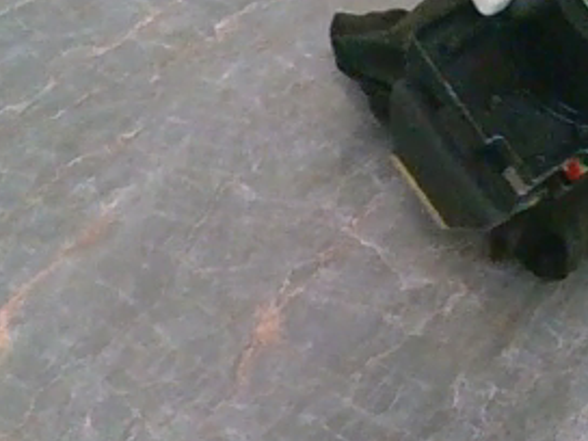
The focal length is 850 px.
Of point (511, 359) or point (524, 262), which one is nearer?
point (511, 359)

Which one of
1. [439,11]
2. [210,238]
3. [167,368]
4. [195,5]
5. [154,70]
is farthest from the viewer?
[195,5]

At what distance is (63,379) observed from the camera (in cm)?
34.8

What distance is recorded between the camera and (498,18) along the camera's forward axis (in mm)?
272

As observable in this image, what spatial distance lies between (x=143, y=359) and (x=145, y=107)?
157 mm

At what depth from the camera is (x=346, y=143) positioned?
1.403 feet

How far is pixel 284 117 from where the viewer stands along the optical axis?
444 millimetres

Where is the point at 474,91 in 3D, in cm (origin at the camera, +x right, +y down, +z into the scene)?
(5.6, -3.9, 26.6)

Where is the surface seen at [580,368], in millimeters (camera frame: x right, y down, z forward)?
(115, 59, 329)

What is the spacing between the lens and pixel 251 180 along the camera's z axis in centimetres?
41.6

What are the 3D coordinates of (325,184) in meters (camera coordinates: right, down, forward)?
(0.015, -0.016, 0.410)

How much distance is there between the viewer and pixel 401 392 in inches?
12.98

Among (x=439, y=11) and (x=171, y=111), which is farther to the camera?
(x=171, y=111)

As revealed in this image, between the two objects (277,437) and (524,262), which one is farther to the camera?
(524,262)

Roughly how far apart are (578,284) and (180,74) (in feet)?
0.785

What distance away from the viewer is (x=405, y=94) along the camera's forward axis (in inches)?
11.79

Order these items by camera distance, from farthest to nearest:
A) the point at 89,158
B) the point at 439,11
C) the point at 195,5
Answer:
the point at 195,5
the point at 89,158
the point at 439,11

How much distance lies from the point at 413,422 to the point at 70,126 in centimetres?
24.1

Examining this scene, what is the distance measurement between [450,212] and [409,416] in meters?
0.080

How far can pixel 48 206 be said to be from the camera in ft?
1.362

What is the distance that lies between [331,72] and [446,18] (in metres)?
0.196

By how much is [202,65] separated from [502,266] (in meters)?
0.205

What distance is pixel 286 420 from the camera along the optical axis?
1.070 ft
